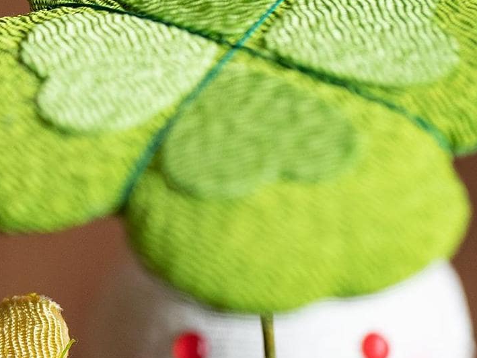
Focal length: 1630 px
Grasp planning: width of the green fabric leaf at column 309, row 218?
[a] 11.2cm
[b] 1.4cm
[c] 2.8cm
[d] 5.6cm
[c]
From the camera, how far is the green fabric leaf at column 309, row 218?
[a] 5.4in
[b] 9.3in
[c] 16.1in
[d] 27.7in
[a]
